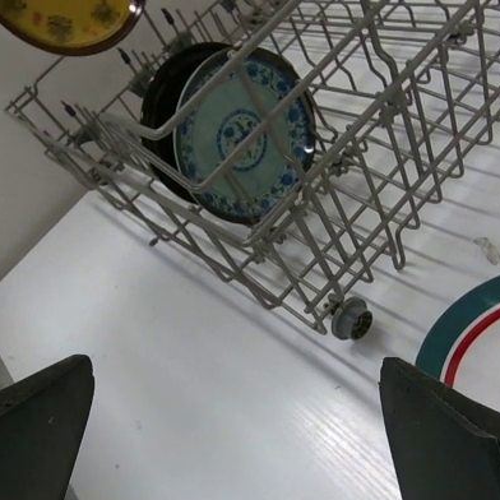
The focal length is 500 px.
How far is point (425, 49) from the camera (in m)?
0.303
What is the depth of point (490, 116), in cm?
40.6
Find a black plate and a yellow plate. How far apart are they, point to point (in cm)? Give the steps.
Black plate: at (170, 79), depth: about 42.7 cm
Yellow plate: at (59, 26), depth: about 42.0 cm
Offset across the image: about 10.3 cm
Depth offset = 42.7 - 42.0 = 0.7 cm
Total distance = sqrt(offset across the image^2 + depth offset^2) = sqrt(10.3^2 + 0.7^2) = 10.3 cm
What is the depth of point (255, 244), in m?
0.283
